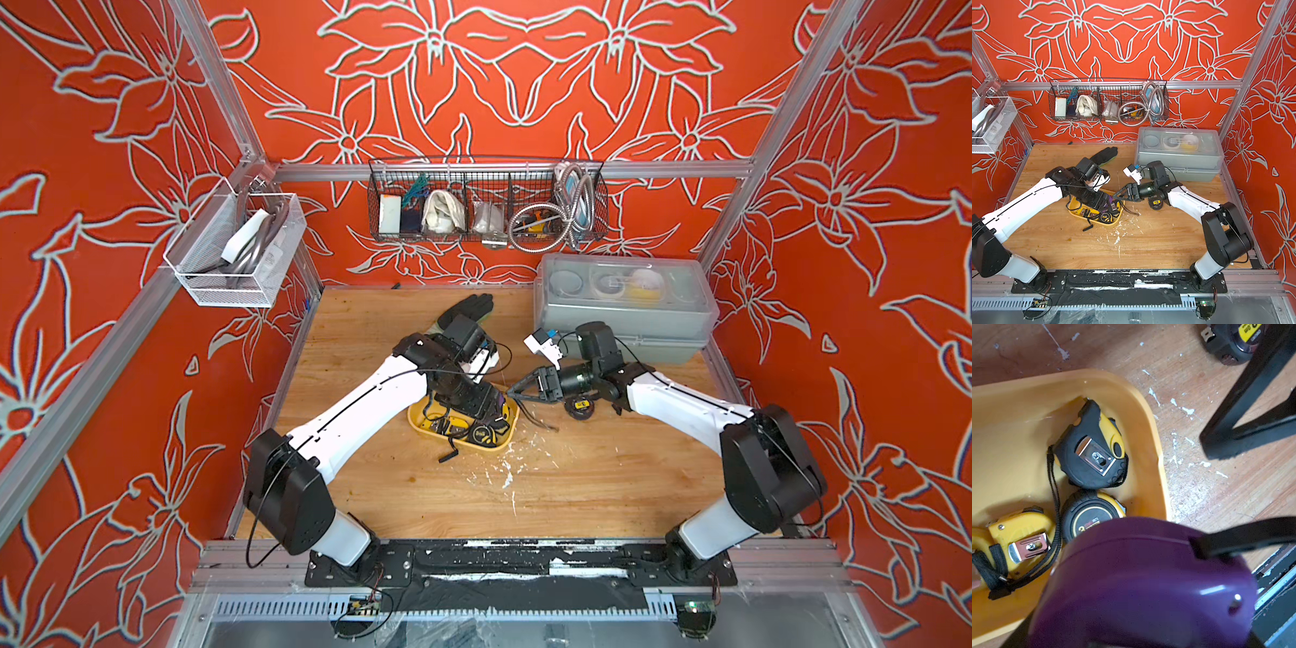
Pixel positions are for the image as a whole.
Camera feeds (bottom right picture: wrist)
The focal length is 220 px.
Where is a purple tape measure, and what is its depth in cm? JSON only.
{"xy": [1140, 585], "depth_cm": 5.4}
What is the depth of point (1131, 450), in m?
0.22
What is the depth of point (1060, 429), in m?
0.22
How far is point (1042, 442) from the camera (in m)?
0.22
